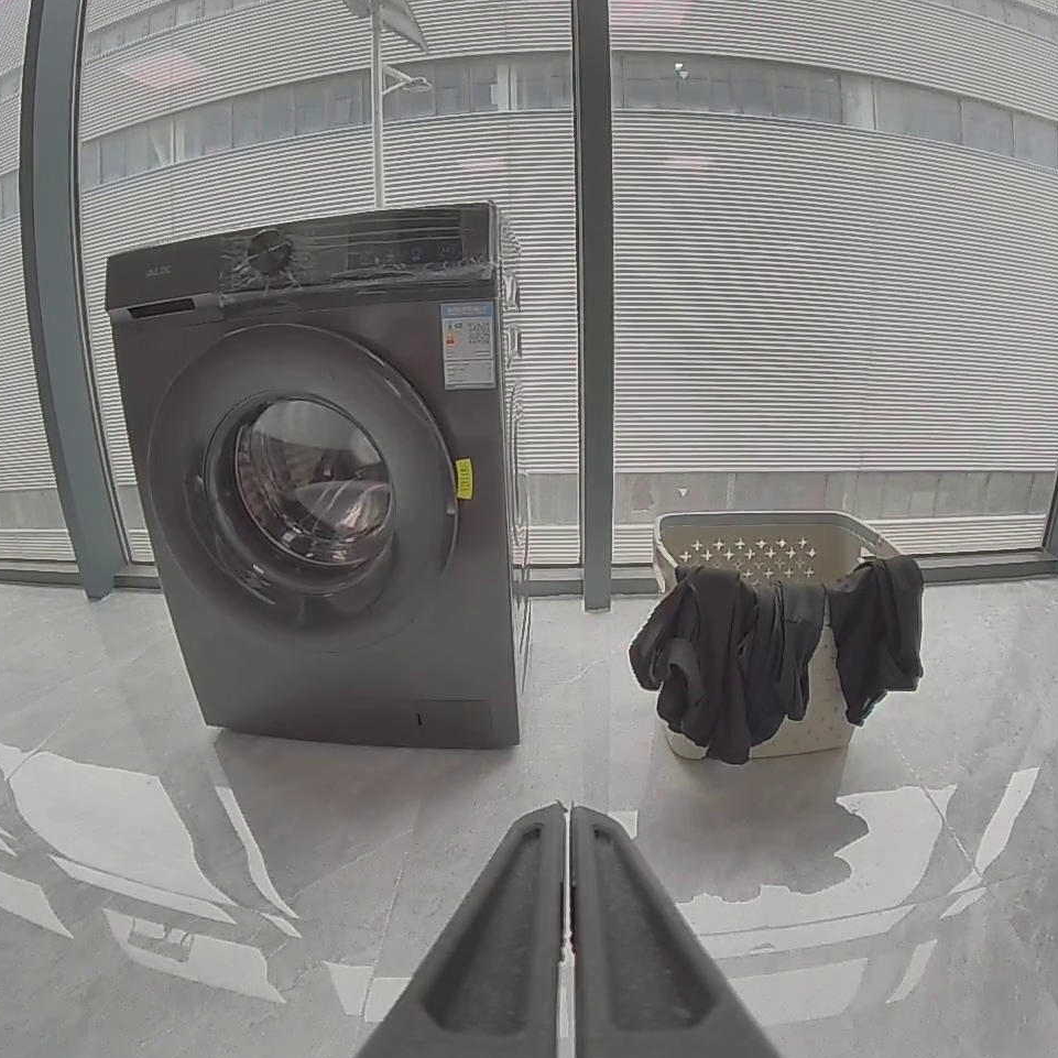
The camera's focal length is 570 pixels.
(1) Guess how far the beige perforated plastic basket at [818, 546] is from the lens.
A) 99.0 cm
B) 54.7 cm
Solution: A) 99.0 cm
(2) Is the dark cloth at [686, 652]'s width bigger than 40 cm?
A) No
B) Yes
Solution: A) No
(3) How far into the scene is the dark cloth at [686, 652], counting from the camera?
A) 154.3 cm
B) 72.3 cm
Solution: B) 72.3 cm
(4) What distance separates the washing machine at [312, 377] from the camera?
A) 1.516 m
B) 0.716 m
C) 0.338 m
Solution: B) 0.716 m
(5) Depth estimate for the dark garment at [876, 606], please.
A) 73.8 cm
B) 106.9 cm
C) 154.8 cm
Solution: A) 73.8 cm
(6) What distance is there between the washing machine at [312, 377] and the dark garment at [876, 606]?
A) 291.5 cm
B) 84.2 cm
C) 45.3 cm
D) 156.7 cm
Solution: B) 84.2 cm
